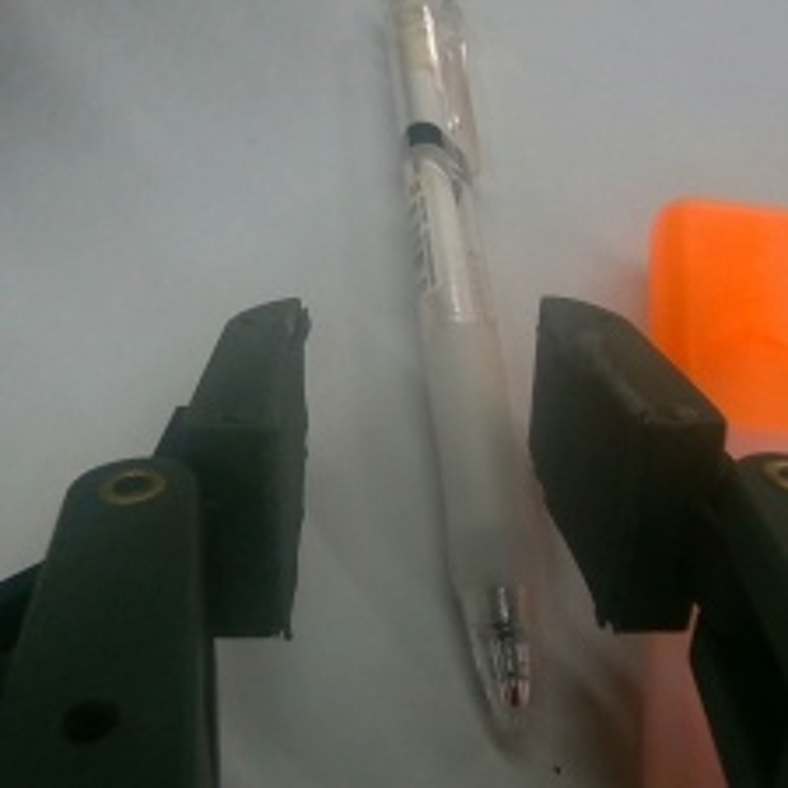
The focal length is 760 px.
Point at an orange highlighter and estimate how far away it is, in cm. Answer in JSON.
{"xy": [737, 323], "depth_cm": 10.6}
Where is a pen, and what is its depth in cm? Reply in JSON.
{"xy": [478, 446], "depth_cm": 11.0}
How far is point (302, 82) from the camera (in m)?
0.15
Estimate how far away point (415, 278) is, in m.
0.13
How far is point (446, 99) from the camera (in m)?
0.15
